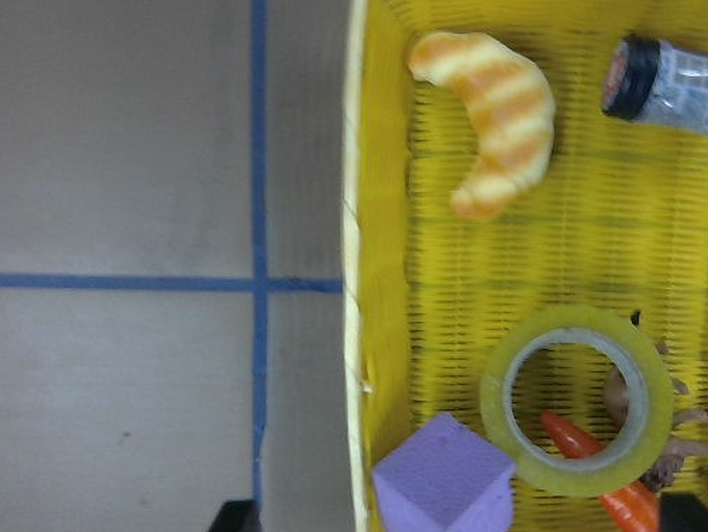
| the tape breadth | 109 millimetres. |
